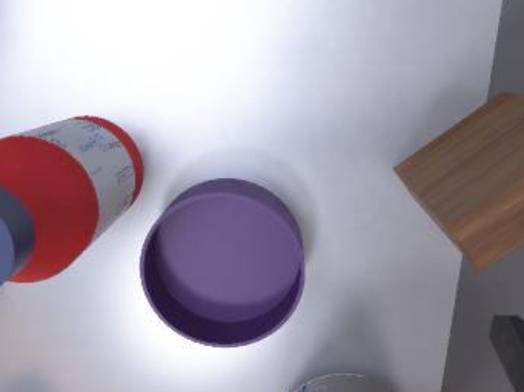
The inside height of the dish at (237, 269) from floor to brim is 0.8 in.
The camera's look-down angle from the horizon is 75 degrees.
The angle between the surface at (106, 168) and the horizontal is 90 degrees.
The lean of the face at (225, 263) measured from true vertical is 90 degrees.
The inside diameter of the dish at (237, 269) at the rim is 2.6 in.
